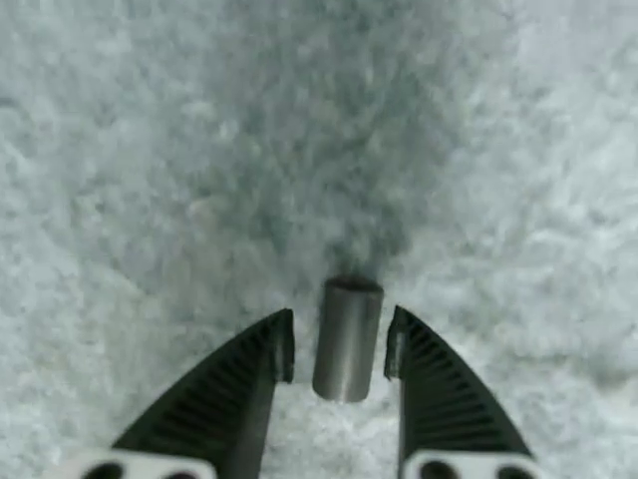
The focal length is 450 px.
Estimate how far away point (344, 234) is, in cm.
13.6
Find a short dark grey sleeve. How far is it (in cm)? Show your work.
Location: (348, 338)
Endpoints: (336, 401), (355, 277)
Size in pixels = sqrt((355 - 336)**2 + (401 - 277)**2) = 125 px
Actual size ~ 3.6 cm
Depth = focal length * actual size / size in pixels = 450 * 3.6 / 125 = 13.0 cm
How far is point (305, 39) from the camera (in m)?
0.126
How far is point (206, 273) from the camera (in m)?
0.137
